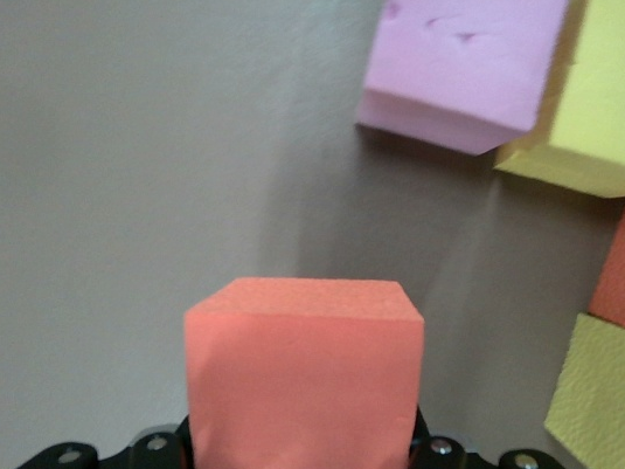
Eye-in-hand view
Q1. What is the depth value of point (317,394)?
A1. 11.1 centimeters

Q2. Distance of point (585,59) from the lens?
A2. 15.4 centimeters

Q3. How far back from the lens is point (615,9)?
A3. 15.3 centimeters

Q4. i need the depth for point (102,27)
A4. 22.1 centimeters

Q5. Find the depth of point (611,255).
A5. 20.8 centimeters

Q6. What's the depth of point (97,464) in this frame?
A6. 11.3 centimeters

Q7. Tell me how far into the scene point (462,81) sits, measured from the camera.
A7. 15.6 centimeters

